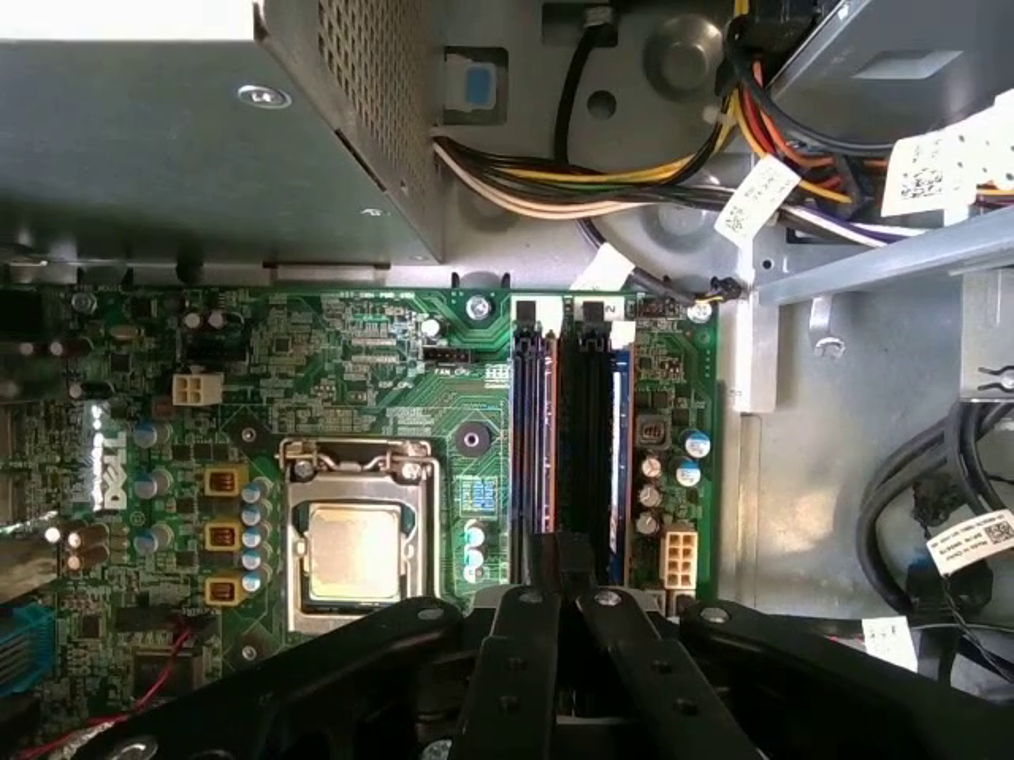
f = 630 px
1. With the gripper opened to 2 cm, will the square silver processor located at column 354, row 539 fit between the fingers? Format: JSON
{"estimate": false}
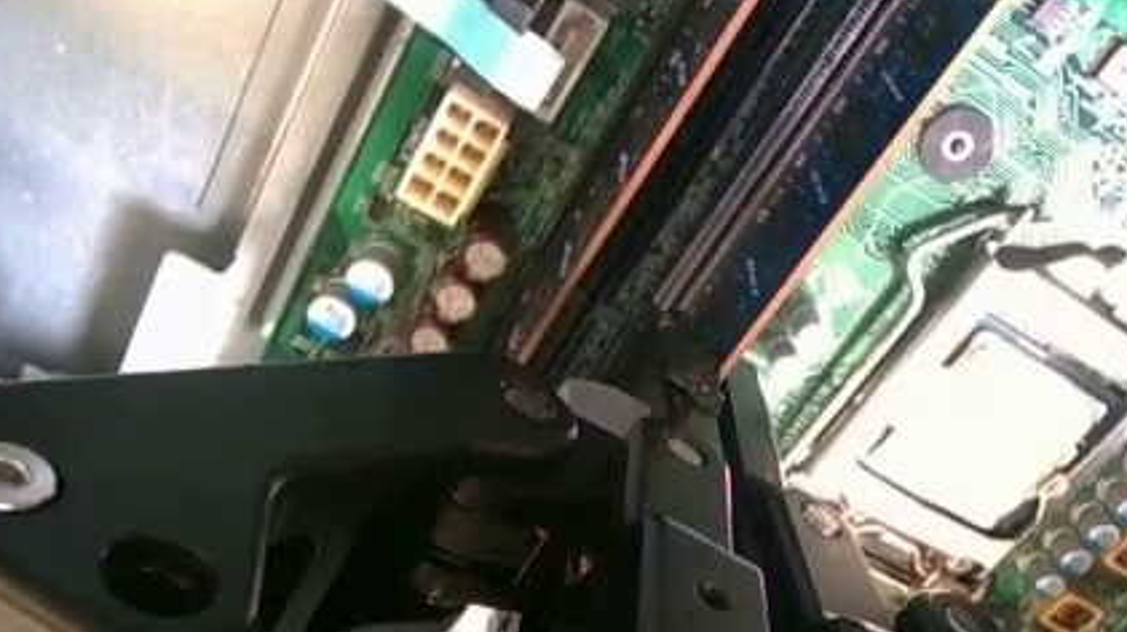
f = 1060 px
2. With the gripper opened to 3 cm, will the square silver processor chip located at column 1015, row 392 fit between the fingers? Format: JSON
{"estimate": false}
